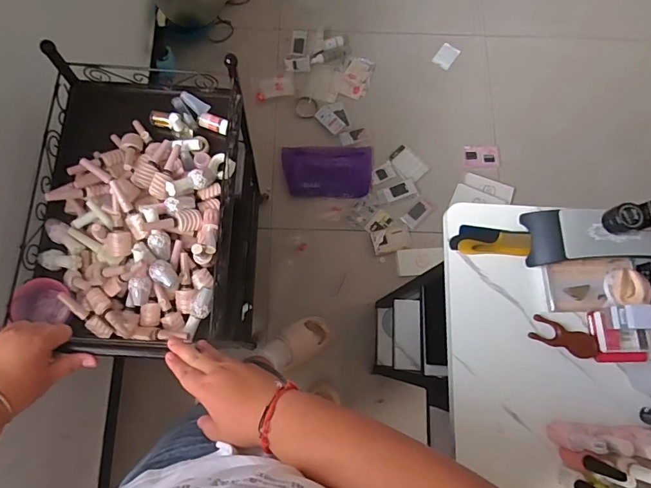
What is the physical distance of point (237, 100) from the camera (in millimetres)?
799

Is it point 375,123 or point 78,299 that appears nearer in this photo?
point 78,299

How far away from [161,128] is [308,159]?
64.7 cm

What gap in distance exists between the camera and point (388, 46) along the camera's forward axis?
1.617 meters

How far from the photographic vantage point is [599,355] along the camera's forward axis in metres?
0.622

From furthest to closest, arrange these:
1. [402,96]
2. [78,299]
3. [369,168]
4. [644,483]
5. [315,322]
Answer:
[402,96], [369,168], [315,322], [78,299], [644,483]

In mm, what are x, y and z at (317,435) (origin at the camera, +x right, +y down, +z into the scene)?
(-8, 173, 387)

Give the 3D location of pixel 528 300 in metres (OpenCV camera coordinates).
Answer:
(0.298, 0.083, 0.643)

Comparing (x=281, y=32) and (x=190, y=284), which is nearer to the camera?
(x=190, y=284)

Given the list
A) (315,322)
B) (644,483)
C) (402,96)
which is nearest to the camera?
(644,483)

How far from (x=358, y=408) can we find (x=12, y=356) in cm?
107.8

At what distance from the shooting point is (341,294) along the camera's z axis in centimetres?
140.1

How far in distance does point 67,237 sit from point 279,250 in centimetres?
73.5

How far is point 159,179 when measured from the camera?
69.5cm

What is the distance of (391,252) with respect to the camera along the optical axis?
1.403 metres

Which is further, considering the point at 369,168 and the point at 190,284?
the point at 369,168

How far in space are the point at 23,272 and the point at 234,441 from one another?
485 mm

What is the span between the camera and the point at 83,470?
1.017 meters

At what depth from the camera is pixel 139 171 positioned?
70.9cm

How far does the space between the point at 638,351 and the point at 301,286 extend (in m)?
0.923

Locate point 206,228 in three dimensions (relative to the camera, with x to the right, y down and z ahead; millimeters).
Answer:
(-198, -26, 700)

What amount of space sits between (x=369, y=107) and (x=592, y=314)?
110.8 cm

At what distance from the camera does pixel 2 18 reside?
2.348 ft
